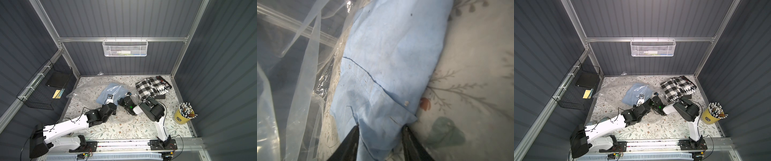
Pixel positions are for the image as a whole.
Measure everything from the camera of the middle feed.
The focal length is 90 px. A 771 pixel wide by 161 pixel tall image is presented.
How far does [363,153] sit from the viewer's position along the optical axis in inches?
3.63

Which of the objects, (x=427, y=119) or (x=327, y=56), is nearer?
(x=427, y=119)

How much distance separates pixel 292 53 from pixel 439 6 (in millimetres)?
644

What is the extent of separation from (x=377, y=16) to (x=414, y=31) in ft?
0.30

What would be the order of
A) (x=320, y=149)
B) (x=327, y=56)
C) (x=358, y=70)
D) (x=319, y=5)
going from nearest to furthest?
(x=358, y=70) → (x=320, y=149) → (x=319, y=5) → (x=327, y=56)

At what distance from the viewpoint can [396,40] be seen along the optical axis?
0.10 metres

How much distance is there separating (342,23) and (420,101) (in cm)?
55.1

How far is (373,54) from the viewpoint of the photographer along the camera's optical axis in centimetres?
13.7

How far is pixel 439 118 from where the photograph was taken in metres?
0.07

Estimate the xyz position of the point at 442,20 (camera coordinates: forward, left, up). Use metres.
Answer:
(0.077, -0.052, 0.047)

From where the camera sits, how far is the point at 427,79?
0.08m

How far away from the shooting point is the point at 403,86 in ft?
0.30

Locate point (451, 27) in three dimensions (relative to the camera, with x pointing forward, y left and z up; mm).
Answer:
(77, -60, 41)

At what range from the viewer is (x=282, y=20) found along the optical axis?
0.45 meters

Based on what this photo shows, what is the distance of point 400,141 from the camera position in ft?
0.30

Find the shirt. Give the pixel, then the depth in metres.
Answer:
(389, 55), 0.109 metres

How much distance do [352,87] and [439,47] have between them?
0.14 m

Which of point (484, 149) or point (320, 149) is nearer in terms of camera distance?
point (484, 149)
